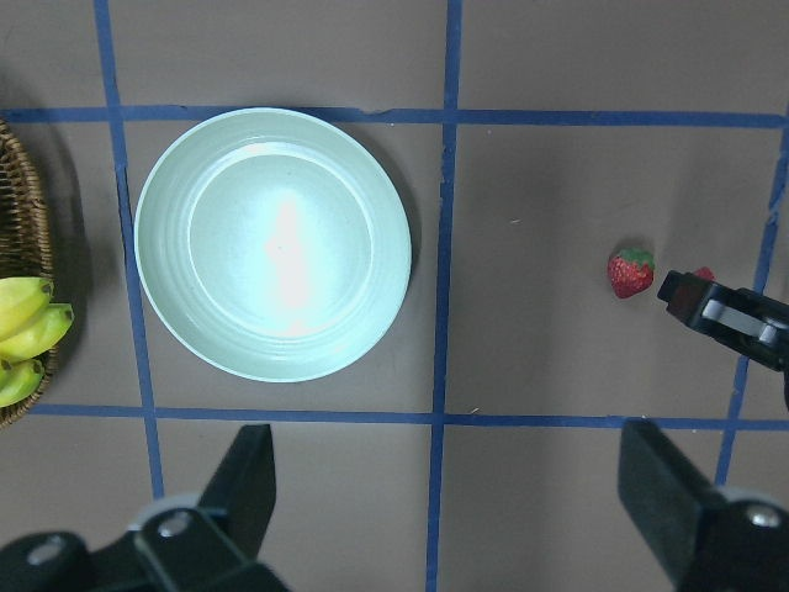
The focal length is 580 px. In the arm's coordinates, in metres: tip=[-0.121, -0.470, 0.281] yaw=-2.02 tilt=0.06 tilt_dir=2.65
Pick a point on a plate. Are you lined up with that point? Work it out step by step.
Plate: pixel (273, 239)
Going straight down, the gripper lands at: (429, 247)
Gap right in the picture ≈ -0.115 m
Gap up in the picture ≈ 0.008 m
Picture right, in the arm's axes = (cos(yaw), sin(yaw)) = (cos(-2.02), sin(-2.02)) = (-0.434, -0.901)
Picture up, in the arm's axes = (-sin(yaw), cos(yaw)) = (0.901, -0.434)
Move = gap right × picture right + gap up × picture up = -0.115 × (-0.434, -0.901) + 0.008 × (0.901, -0.434) = (0.057, 0.100) m
Goal = tip + move = (-0.121, -0.470) + (0.057, 0.100) = (-0.064, -0.370) m
Length of the move = √(0.057² + 0.100²) = 0.115 m
Lined up (within 0.02 m)? 0.115 ≥ 0.02, so no
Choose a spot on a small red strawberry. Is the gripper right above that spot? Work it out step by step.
Small red strawberry: pixel (631, 268)
Going straight down, the gripper lands at: (429, 247)
Gap right in the picture ≈ 0.143 m
Gap up in the picture ≈ -0.012 m
Picture right, in the arm's axes = (cos(yaw), sin(yaw)) = (cos(-2.02), sin(-2.02)) = (-0.434, -0.901)
Picture up, in the arm's axes = (-sin(yaw), cos(yaw)) = (0.901, -0.434)
Move = gap right × picture right + gap up × picture up = 0.143 × (-0.434, -0.901) + (-0.012) × (0.901, -0.434) = (-0.073, -0.124) m
Goal = tip + move = (-0.121, -0.470) + (-0.073, -0.124) = (-0.194, -0.594) m
Length of the move = √((-0.073)² + (-0.124)²) = 0.144 m
Lined up (within 0.02 m)? 0.144 ≥ 0.02, so no
